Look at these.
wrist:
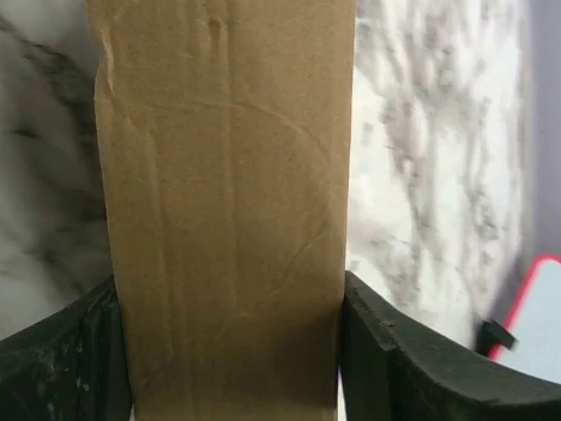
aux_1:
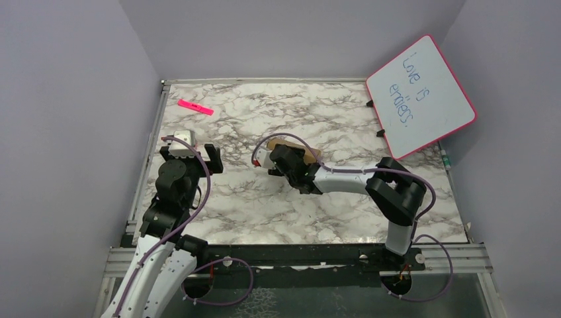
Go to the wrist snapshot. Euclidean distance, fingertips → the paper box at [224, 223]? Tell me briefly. approx 40 millimetres
